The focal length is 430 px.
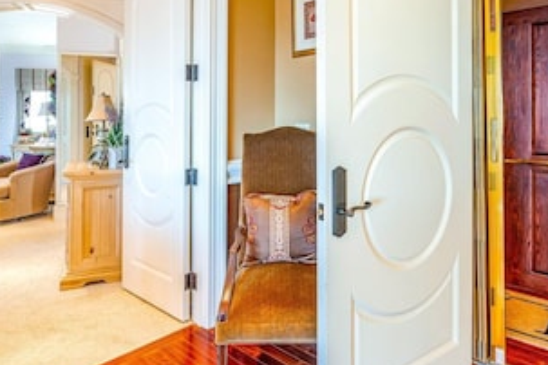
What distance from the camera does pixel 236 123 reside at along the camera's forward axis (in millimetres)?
2614

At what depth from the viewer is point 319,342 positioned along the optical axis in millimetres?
1499

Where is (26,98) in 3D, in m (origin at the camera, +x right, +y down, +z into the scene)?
(-5.54, -1.97, 9.57)

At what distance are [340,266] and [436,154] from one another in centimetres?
65

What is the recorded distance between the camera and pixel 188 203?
2640 mm

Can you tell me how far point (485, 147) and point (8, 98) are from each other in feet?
33.3

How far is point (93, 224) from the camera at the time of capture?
339 cm

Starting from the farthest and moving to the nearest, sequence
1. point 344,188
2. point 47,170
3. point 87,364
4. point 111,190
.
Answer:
point 47,170 → point 111,190 → point 87,364 → point 344,188

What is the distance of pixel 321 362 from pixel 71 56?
6.30m

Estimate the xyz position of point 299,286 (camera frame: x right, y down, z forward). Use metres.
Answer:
(0.12, 0.44, 2.03)

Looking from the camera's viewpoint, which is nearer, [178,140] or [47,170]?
[178,140]

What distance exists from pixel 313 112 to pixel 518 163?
1627mm

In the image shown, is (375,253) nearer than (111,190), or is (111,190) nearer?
(375,253)

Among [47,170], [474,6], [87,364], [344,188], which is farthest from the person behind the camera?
[47,170]

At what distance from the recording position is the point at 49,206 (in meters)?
6.16

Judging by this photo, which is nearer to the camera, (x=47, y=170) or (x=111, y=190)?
(x=111, y=190)

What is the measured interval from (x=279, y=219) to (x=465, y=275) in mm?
895

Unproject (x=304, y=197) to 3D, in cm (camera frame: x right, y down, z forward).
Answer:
(16, 6, 227)

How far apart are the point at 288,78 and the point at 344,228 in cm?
150

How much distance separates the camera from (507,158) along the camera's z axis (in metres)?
3.13

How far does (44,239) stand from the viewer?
4748mm

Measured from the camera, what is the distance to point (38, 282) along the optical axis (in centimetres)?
348

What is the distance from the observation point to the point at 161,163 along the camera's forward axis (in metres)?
2.74
